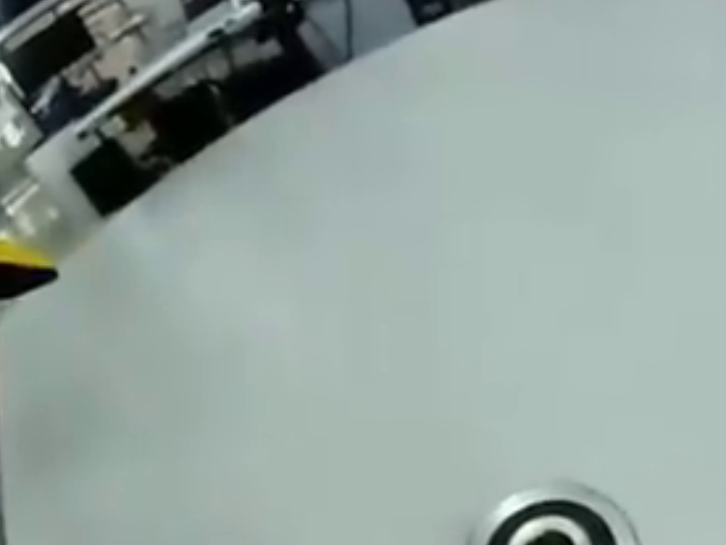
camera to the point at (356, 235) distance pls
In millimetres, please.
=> 291 mm
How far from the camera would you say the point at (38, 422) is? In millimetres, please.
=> 284 mm
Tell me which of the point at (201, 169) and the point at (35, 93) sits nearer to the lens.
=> the point at (201, 169)
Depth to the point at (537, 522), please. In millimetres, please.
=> 111 mm
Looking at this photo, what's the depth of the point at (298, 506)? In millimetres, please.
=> 165 mm
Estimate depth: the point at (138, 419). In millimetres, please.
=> 239 mm
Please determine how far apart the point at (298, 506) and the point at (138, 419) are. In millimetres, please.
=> 114 mm
